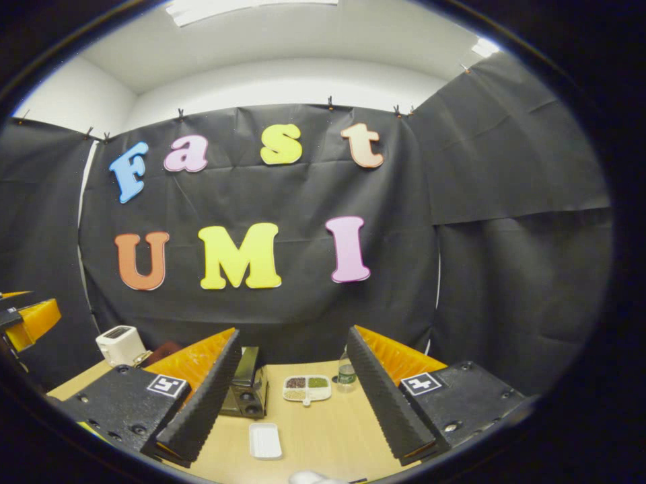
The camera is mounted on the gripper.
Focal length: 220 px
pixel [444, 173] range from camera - 0.859m
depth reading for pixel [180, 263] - 0.775m
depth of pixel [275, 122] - 0.926m
